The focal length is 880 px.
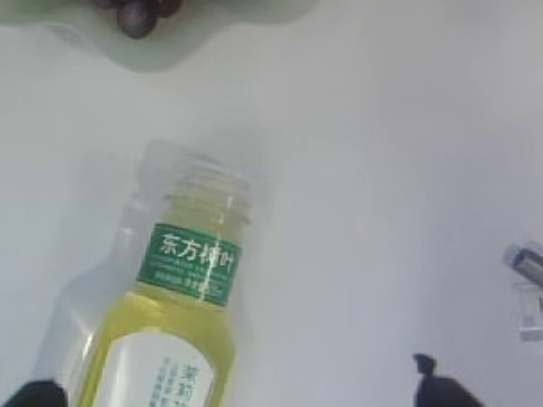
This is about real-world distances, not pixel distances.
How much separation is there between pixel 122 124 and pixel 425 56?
0.15m

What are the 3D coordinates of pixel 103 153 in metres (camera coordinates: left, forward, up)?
(0.080, 0.416, 0.024)

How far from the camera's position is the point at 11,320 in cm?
40.0

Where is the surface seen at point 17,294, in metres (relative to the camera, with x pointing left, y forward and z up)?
(0.118, 0.402, -0.042)

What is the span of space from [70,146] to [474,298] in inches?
8.20

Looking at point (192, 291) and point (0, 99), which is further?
point (0, 99)

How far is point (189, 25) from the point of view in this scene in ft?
1.41

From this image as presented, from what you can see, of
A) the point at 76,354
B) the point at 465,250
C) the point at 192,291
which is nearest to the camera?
the point at 192,291

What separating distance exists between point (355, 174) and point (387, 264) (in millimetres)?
46

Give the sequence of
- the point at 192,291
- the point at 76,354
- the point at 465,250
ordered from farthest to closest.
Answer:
1. the point at 465,250
2. the point at 76,354
3. the point at 192,291

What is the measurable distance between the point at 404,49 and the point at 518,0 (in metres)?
0.07

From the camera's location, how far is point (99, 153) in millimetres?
416

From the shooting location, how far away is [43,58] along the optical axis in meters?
0.42

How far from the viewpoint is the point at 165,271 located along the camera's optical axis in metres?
0.37

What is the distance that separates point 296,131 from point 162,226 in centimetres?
9.4

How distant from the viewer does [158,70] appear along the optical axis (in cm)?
42.5

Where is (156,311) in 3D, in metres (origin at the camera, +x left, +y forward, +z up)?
(0.047, 0.359, -0.044)

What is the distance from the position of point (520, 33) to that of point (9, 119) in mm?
258

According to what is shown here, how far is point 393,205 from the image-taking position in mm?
435

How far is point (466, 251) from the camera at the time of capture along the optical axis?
438 mm

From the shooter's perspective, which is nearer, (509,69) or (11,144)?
(11,144)

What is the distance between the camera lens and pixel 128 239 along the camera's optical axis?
41.3cm
